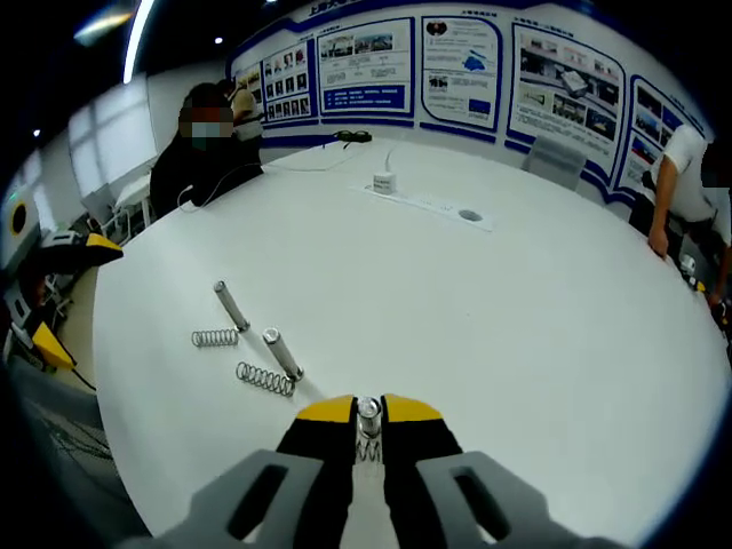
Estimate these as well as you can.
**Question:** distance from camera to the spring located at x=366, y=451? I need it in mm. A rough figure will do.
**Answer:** 134 millimeters.

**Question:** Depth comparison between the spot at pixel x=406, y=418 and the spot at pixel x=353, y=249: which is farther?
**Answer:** The spot at pixel x=353, y=249.

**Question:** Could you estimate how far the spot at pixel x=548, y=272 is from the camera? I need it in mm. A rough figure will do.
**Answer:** 270 millimeters.

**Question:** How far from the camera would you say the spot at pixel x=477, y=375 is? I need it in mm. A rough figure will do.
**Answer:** 176 millimeters.

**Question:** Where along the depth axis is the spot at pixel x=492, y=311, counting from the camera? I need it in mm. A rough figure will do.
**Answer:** 225 millimeters.

